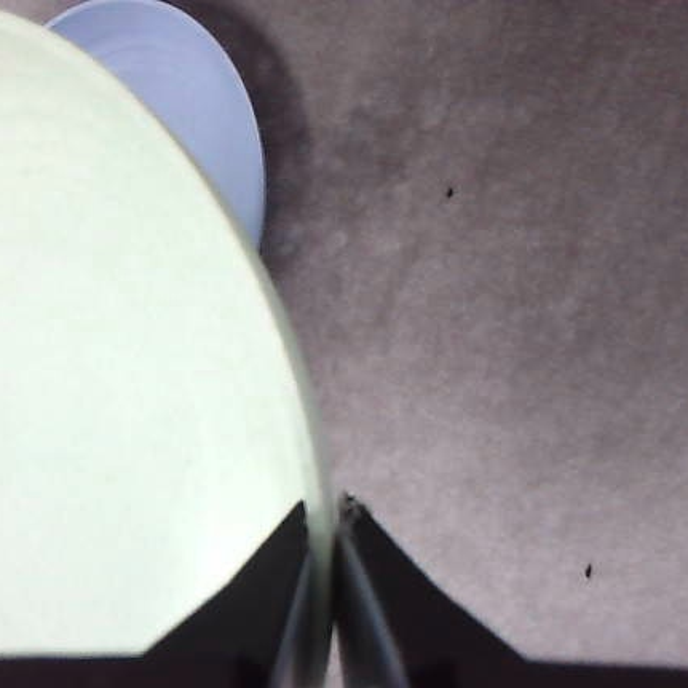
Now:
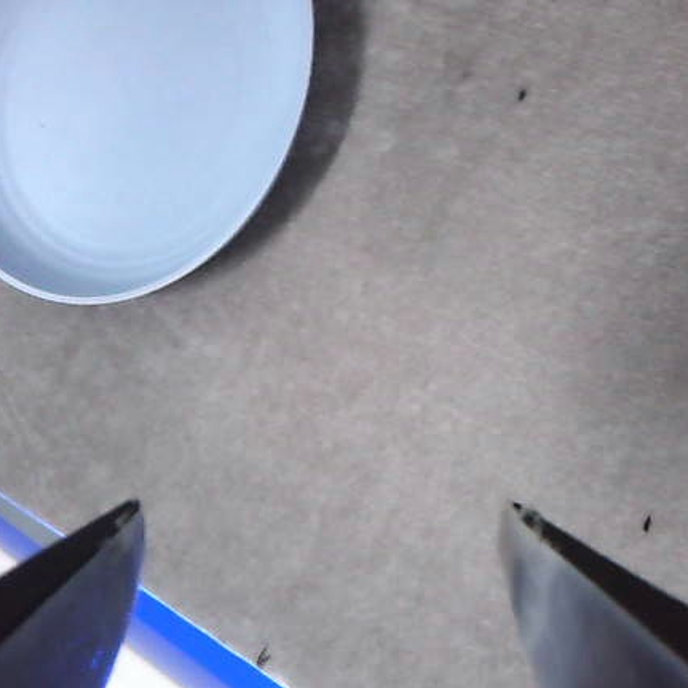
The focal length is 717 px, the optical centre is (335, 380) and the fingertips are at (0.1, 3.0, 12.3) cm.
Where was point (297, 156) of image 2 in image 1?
[269, 256]
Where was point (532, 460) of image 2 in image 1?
[486, 516]
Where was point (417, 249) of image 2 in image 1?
[374, 333]
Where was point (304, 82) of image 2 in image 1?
[261, 193]
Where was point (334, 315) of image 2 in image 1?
[311, 394]
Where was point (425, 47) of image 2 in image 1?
[364, 154]
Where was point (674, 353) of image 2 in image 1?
[599, 419]
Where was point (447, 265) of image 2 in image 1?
[400, 346]
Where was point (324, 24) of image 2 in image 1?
[278, 139]
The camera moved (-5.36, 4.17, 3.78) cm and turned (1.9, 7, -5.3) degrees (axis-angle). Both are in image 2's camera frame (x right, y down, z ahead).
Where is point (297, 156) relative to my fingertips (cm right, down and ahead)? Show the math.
Same point in image 1: (269, 256)
Lens distortion: small
Without the rotation = (269, 256) rotated by (-1.9, -7, 5.3) degrees = (191, 269)
Shift in y = 269 - 156 = 113 px
Pixels from centre = 269 - 380 = -111 px
Depth = (focal length × move down - pixels from centre × move ahead) / shift = (717 × 4.17 - (-111) × 3.78) / 113 = (2989.89 - (-419.58)) / 113 = 3409.47 / 113 = 30.2 cm
Right of the camera = (x - centre x) × depth / focal length = (297 - 335) × 30.2 / 717 = -1.6 cm
Down from the camera = (y - centre y) × depth / focal length = (156 - 380) × 30.2 / 717 = -9.4 cm
From the fingertips = (right, down, depth) - fingertips = (-1.6, -9.4, 30.2) - (0.1, 3.0, 12.3) = (-1.7, -12.4, 17.9) cm
Between the fingers? no
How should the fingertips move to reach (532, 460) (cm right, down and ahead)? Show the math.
Same point in image 1: (486, 516)
Lens distortion: small
Without the rotation = (486, 516) rotated by (-1.9, -7, 5.3) degrees = (383, 548)
Shift in x = 383 - 532 = -149 px
Pixels from centre = 383 - 335 = 48 px
Depth = (focal length × move right - pixels from centre × move ahead) / shift = (717 × (-5.36) - 48 × 3.78) / (-149) = (-3843.12 - 181.44) / (-149) = -4024.56 / (-149) = 27.0 cm
Right of the camera = (x - centre x) × depth / focal length = (532 - 335) × 27.0 / 717 = 7.4 cm
Down from the camera = (y - centre y) × depth / focal length = (460 - 380) × 27.0 / 717 = 3.0 cm
From the fingertips = (right, down, depth) - fingertips = (7.4, 3.0, 27.0) - (0.1, 3.0, 12.3) = (7.3, 0.0, 14.7) cm
Between the fingers? no
